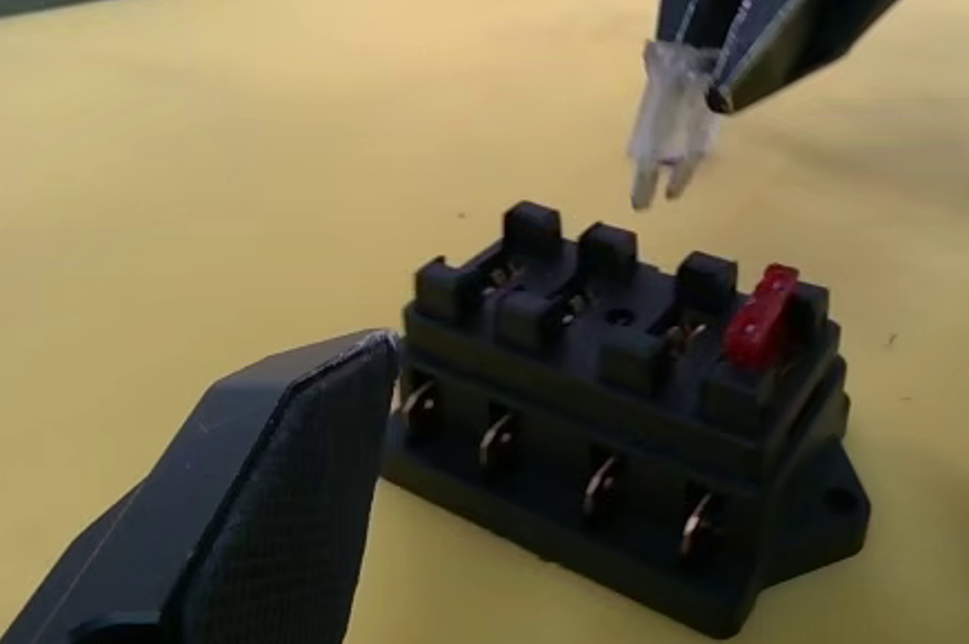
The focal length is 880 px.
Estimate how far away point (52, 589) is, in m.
0.06
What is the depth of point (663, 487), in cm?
12.3
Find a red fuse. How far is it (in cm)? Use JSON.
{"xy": [761, 314], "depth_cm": 11.8}
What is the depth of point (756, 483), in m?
0.12
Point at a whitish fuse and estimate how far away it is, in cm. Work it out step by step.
Location: (667, 125)
Edge pixels: (637, 123), (716, 136)
Apparent size = √((716 − 637)² + (136 − 123)²) = 80 px
Physical size ≈ 1.1 cm
Distance from the camera = focal length × physical size / apparent size = 880 × 1.1 / 80 = 12.1 cm
